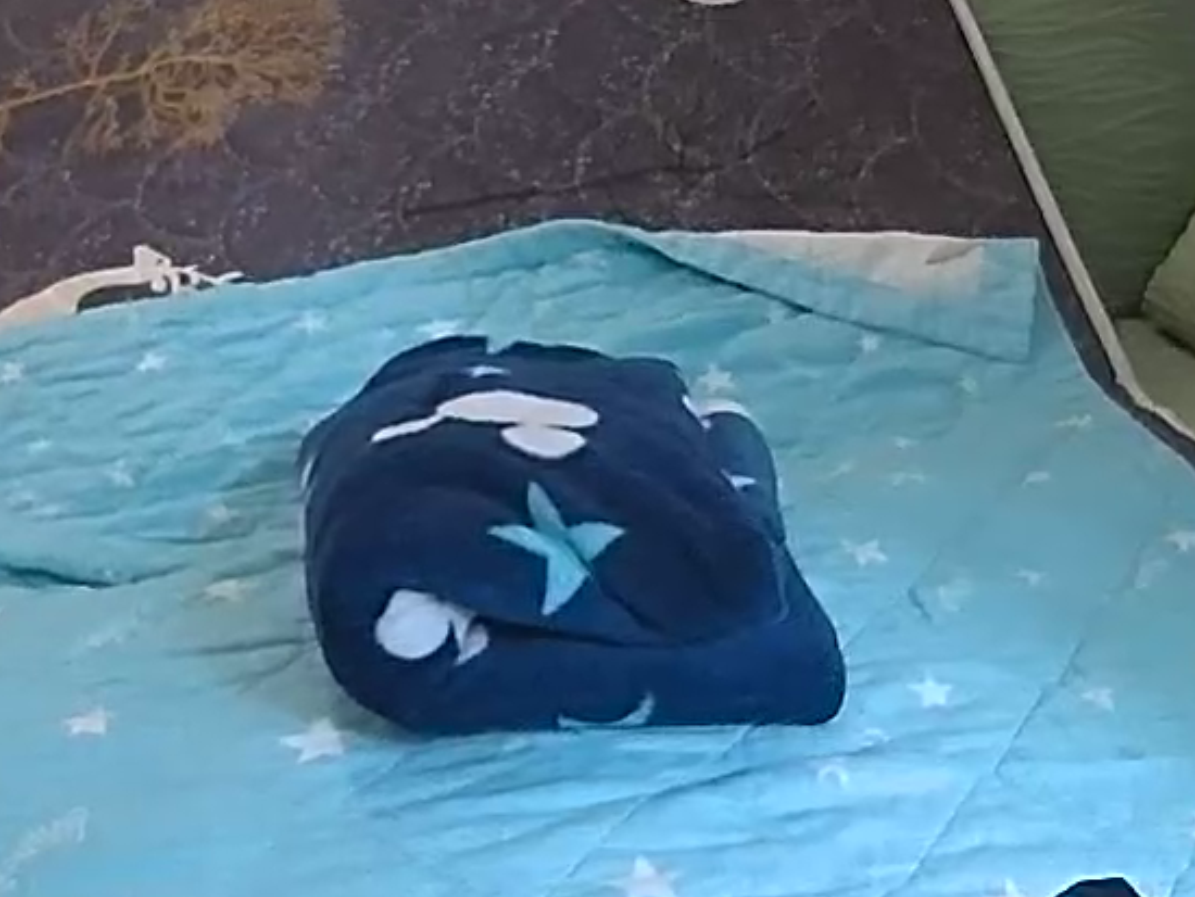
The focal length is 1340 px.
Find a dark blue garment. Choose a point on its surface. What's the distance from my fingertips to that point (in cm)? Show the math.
Where the fingertips would meet: at (509, 889), depth ~ 12.9 cm
Dark blue garment: at (544, 541), depth ~ 50.9 cm
Forward = object depth - fingertip depth = 50.9 - 12.9 = 38.0 cm
Right of the fingertips ~ 1.6 cm
Down from the fingertips ~ -2.9 cm
Straight-line distance = sqrt(forward**2 + right**2 + down**2) = sqrt(38.0**2 + 1.6**2 + (-2.9)**2) = 38.1 cm
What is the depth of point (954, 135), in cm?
106.4
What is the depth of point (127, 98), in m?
1.127
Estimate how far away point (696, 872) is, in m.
0.432
